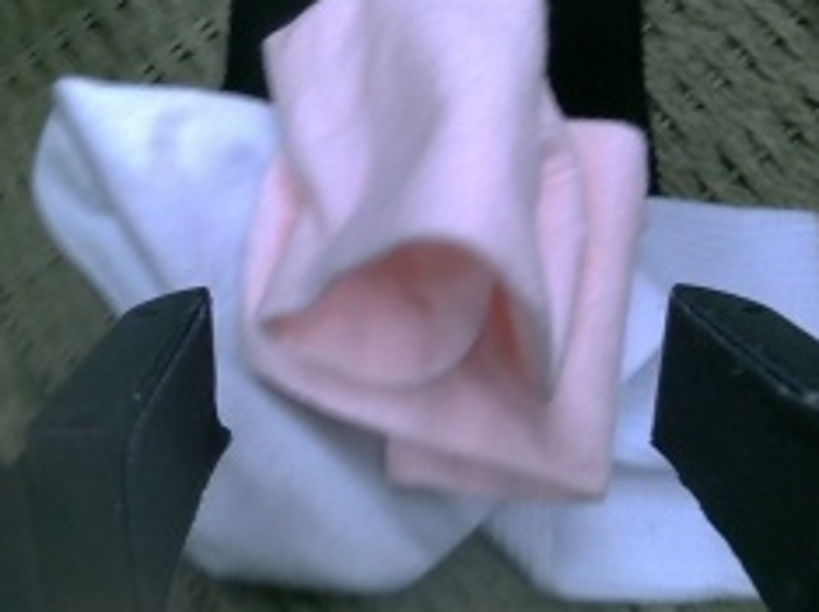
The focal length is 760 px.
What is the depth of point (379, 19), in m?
0.159
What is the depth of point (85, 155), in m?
0.189
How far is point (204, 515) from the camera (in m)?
0.180
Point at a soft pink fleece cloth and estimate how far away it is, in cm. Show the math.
Pixel: (439, 365)
Endpoints: (262, 207), (635, 243)
Size in the image = sqrt((635 - 262)^2 + (243 - 207)^2) = 375 px
Real size: about 8.5 cm
Depth = focal length * real size / size in the image = 760 * 8.5 / 375 = 17.2 cm
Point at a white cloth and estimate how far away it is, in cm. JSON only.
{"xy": [155, 152], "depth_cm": 18.9}
